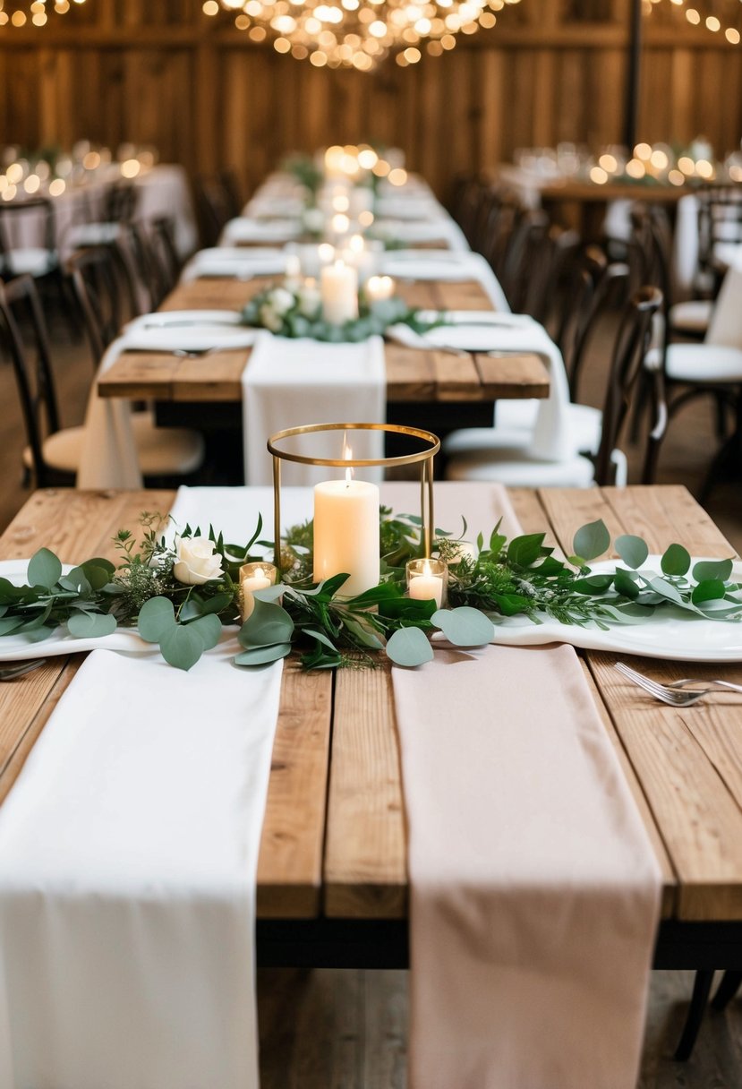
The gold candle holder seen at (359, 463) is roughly 0.20 meters across.
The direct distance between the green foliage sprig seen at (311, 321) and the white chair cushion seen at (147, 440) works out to 0.48 meters.
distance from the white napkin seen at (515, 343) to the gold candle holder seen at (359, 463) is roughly 1.53 meters
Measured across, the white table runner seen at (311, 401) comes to 0.31 meters.
